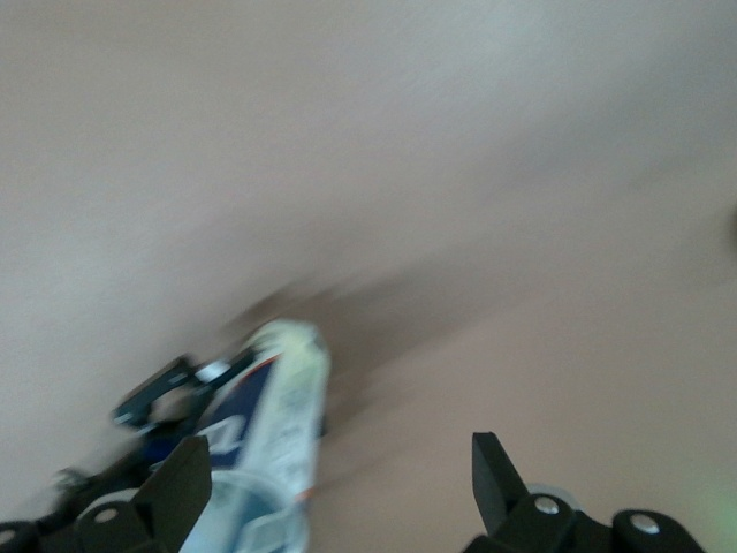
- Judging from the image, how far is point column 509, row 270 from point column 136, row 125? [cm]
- Around 33.7cm
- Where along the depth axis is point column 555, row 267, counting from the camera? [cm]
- Around 40.1cm
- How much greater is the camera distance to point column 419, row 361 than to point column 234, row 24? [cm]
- Around 9.1cm
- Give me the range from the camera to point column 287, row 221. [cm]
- Around 38.2cm
